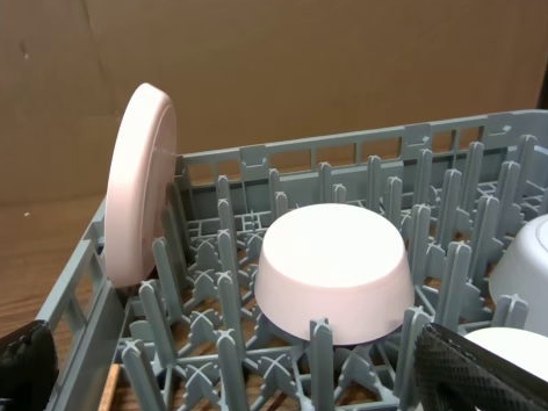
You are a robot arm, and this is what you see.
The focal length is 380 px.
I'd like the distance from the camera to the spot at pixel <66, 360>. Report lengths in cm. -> 22.6
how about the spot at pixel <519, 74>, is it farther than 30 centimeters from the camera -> Yes.
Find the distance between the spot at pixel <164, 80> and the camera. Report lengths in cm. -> 53.5
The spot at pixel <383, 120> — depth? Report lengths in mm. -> 618
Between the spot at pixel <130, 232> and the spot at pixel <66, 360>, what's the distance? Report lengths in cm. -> 9.1
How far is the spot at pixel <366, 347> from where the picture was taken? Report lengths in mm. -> 254
